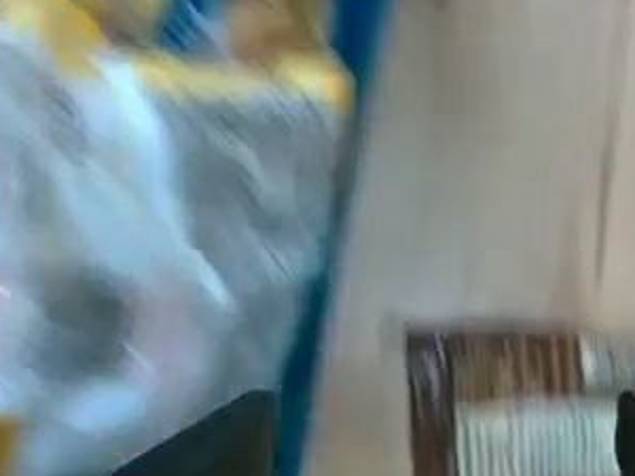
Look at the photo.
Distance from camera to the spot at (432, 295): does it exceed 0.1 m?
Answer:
yes
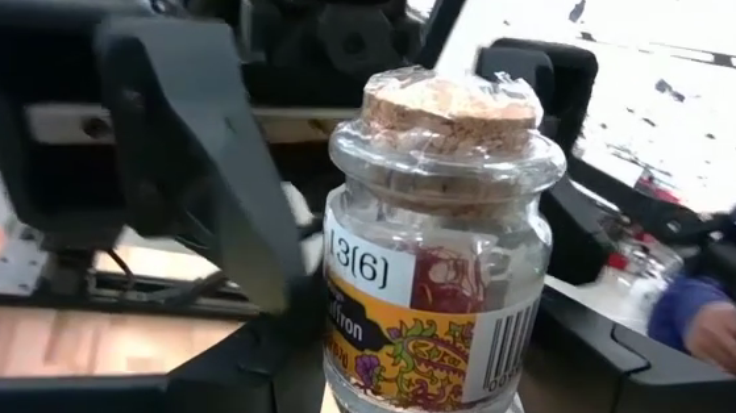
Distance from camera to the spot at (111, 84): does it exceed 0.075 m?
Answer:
yes
